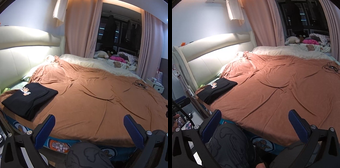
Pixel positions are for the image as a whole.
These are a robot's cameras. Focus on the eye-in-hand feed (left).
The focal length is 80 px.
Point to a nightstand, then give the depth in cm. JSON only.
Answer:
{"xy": [156, 85], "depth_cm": 121.5}

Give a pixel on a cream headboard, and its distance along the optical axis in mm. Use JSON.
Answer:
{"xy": [21, 58], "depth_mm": 639}

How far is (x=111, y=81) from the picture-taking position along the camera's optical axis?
91.6 cm

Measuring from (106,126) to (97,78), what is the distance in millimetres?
703

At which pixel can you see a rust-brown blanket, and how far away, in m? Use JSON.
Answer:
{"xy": [101, 94], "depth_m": 0.608}

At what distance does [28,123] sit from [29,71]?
661 millimetres

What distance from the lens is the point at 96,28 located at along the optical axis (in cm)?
142.0

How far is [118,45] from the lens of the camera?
2.323m

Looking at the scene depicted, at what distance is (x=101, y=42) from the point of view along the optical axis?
2095 mm

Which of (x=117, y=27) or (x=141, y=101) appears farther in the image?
(x=117, y=27)

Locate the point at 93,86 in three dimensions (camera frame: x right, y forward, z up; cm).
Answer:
(8.2, 74.1, -1.9)

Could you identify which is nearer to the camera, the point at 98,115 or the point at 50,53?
the point at 98,115

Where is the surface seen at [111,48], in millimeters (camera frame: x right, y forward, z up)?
(768, 2142, 1032)

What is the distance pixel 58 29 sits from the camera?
1442 millimetres

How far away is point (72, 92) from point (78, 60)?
87.8 cm

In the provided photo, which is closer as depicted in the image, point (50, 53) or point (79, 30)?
point (50, 53)

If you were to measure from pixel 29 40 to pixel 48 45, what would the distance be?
489 millimetres

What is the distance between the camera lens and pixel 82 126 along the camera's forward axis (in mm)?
313

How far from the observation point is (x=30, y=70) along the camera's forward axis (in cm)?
76.8

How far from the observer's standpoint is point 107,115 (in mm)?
393
